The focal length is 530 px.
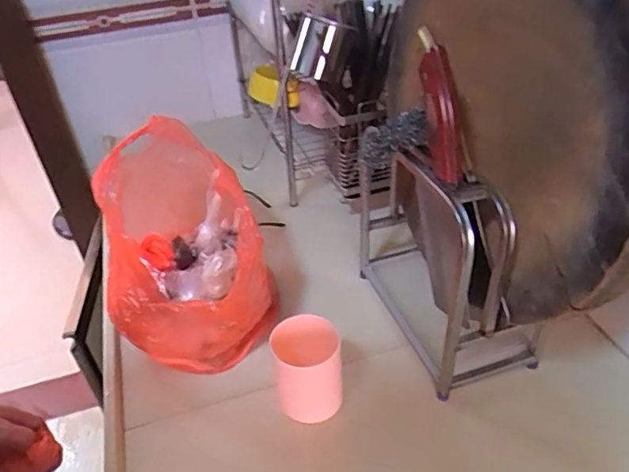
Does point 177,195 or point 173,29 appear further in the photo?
point 173,29

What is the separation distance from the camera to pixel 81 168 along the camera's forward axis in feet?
3.461

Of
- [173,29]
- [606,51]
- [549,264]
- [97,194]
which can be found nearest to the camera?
[606,51]

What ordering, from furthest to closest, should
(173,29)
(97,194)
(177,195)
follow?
(173,29)
(177,195)
(97,194)

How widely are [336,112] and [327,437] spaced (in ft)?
1.395

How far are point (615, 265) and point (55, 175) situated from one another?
1028 millimetres

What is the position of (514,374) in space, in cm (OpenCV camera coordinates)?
(21.5, 14.9, 57.3)

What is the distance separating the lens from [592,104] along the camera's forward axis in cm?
39.8

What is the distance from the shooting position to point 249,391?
1.935 feet

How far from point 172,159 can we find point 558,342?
1.654 feet

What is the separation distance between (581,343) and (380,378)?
231mm

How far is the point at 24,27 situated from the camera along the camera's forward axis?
2.919 ft

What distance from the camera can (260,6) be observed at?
0.770m

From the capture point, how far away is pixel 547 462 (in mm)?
488

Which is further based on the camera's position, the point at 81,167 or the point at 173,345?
the point at 81,167

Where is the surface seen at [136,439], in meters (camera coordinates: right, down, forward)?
(-0.187, 0.215, 0.562)

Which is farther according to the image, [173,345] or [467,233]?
[173,345]

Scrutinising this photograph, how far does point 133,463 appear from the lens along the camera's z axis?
1.783ft

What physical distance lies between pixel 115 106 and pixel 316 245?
528mm

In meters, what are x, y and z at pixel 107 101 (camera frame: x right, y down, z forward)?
(-0.406, -0.263, 1.047)

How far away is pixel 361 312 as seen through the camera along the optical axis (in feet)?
2.288

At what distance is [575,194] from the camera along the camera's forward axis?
0.418 meters

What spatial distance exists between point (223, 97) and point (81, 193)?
34.7 cm
